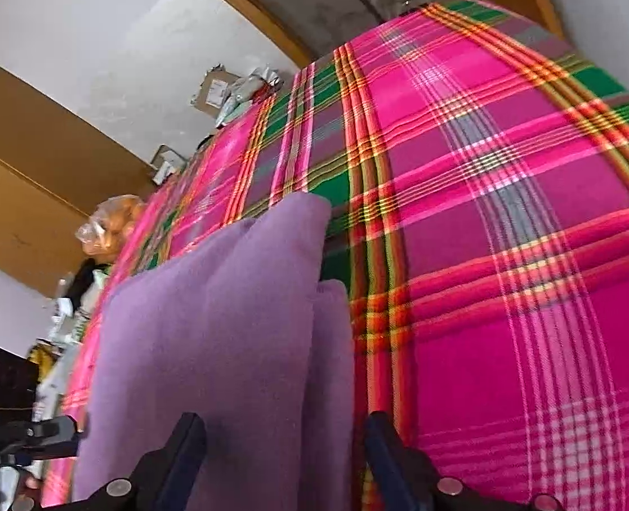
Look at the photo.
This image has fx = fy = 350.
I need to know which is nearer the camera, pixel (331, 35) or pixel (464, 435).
Pixel (464, 435) is closest.
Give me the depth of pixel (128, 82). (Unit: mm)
It's about 1379 mm away.
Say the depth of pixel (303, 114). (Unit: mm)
Roughly 369 mm.
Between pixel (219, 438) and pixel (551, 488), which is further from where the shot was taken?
That would be pixel (219, 438).
